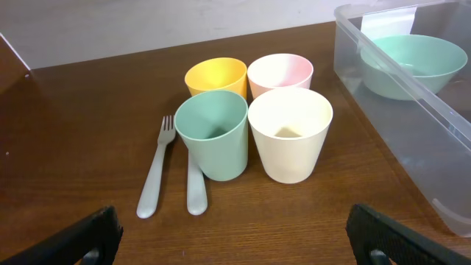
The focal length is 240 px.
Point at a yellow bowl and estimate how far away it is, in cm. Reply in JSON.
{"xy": [219, 73], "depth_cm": 33.0}
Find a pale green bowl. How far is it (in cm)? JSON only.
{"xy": [430, 57], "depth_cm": 33.6}
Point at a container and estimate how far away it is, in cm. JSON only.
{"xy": [421, 122], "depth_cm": 21.3}
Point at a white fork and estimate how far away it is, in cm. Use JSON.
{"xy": [149, 195], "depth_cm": 27.2}
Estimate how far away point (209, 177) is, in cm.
28.0
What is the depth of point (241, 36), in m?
0.58
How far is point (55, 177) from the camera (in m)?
0.33
